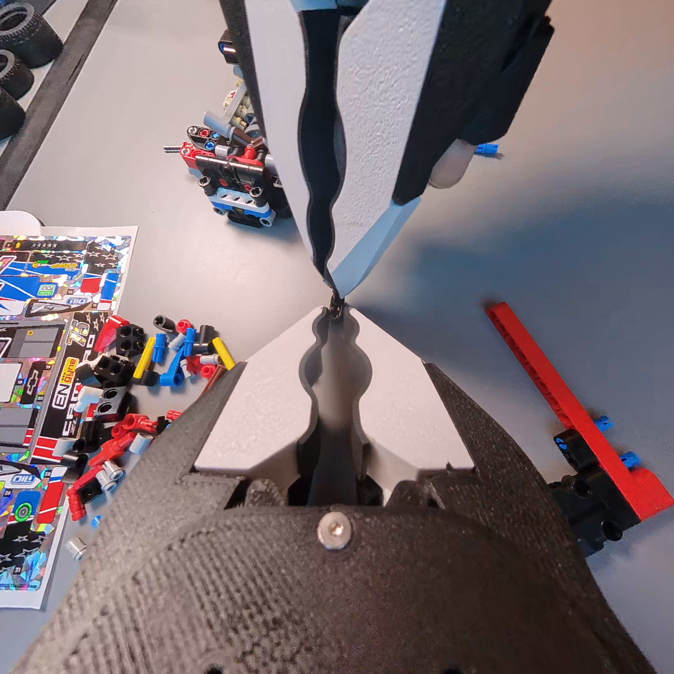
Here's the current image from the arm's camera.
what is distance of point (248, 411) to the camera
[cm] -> 7.8
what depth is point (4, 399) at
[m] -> 0.156
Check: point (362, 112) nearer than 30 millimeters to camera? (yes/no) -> No.
